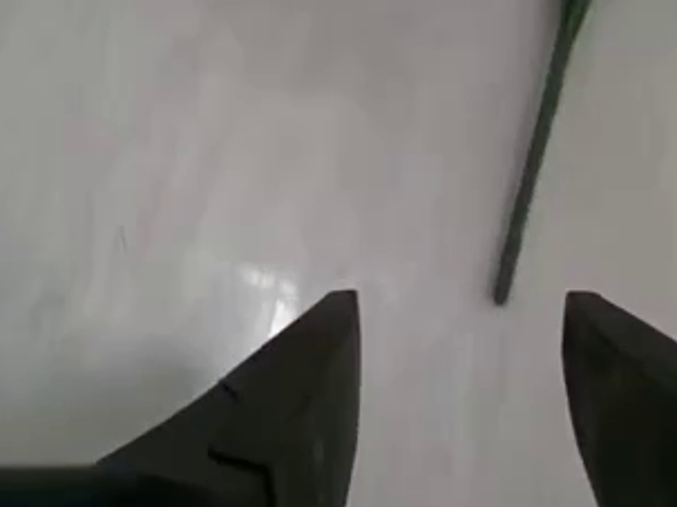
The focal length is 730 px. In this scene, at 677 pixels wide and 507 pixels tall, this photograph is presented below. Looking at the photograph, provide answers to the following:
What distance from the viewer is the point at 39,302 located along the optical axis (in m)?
0.141

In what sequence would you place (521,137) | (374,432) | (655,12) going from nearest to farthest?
(374,432) < (521,137) < (655,12)

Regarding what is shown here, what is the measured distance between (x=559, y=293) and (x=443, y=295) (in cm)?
3.6

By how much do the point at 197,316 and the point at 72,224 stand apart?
3.0 centimetres

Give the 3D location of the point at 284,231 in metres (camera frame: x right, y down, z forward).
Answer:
(-0.012, -0.005, 0.163)

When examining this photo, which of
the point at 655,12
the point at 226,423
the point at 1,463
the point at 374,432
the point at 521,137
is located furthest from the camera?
the point at 655,12

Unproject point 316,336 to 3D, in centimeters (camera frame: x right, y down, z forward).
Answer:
(-0.2, 1.0, 8.7)

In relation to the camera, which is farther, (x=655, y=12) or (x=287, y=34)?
(x=655, y=12)

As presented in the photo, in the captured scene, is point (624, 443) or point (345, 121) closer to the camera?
point (624, 443)

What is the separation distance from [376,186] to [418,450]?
0.202 ft

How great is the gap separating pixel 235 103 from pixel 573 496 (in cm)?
12.4

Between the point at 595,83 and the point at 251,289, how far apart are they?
0.410 feet

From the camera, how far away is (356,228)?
0.555ft

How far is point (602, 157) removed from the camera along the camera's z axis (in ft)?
0.671

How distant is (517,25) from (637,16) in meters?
0.052

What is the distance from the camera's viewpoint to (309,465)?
0.071 m

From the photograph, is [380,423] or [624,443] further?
[380,423]

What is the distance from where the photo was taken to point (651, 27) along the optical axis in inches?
8.89

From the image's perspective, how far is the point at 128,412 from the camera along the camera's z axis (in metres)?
0.143

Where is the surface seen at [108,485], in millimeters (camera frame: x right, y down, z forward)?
(-11, 11, 36)

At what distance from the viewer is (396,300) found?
0.555 feet

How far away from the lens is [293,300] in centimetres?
16.0

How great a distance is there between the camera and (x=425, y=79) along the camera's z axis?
0.186m
